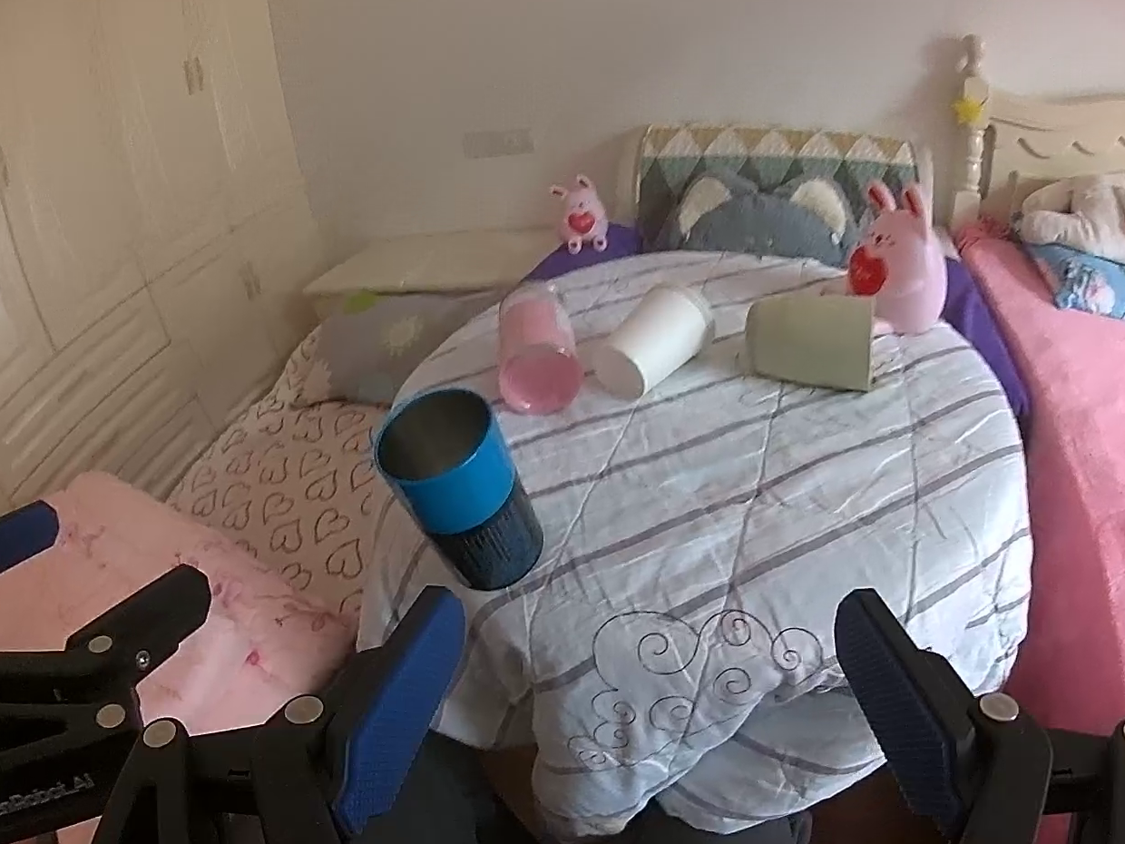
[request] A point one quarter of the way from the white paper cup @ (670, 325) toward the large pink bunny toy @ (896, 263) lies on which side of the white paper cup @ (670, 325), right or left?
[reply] right
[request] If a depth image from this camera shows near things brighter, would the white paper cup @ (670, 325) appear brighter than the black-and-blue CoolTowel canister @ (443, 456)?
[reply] no
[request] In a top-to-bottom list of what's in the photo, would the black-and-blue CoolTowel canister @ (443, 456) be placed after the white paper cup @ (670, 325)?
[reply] yes
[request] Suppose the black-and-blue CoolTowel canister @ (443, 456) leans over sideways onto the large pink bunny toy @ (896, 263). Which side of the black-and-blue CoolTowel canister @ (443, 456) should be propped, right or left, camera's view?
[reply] right
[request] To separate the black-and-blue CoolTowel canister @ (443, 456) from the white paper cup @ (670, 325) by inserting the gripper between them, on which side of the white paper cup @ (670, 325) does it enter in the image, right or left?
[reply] left
